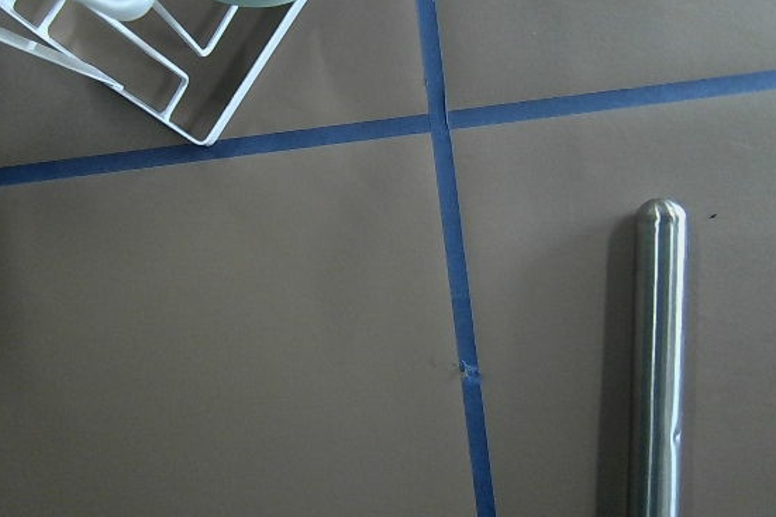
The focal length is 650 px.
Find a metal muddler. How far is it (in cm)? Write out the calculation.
Pixel: (654, 469)
Edge pixels: (634, 368), (682, 370)
Apparent size = √((682 - 634)² + (370 - 368)²) = 48 px
Physical size ≈ 2.3 cm
Distance from the camera = focal length × physical size / apparent size = 650 × 2.3 / 48 = 31.1 cm
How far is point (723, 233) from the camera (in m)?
0.342
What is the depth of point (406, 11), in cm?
34.2
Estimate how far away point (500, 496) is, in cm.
34.9
